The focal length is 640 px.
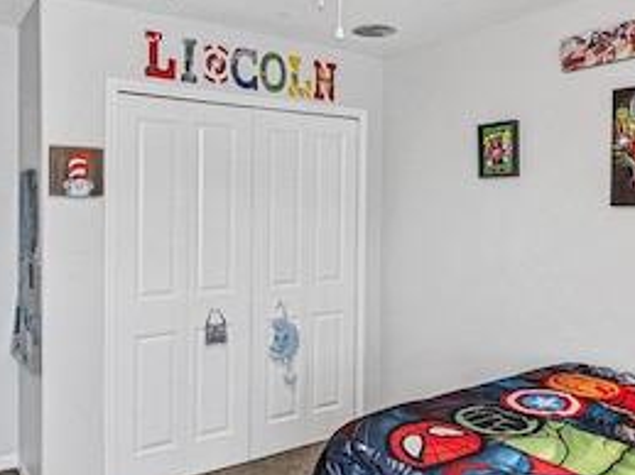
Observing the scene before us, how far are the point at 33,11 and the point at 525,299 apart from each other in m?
2.81

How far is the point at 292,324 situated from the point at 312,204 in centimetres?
73

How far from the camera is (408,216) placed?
3.98 metres

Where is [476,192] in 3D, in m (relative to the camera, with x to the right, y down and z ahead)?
(0.89, -0.25, 3.49)

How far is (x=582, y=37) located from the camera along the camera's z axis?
2904 millimetres

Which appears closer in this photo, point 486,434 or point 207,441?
point 486,434

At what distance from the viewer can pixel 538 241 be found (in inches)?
124

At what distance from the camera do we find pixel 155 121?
332 centimetres

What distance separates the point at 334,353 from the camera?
408cm

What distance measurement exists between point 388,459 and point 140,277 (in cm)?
184

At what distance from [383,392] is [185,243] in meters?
1.70

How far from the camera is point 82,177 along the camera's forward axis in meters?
3.09

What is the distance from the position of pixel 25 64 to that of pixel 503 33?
8.09 feet

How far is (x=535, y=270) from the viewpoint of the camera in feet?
10.4

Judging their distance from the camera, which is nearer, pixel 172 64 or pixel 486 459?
pixel 486 459

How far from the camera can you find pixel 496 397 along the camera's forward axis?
7.69 feet

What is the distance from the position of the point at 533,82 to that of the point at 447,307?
1348mm

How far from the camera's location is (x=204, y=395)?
356 centimetres

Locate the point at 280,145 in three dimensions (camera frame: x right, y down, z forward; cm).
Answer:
(-20, -54, 374)

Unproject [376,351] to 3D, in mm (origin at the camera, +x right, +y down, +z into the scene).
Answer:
(401, 747, 4230)
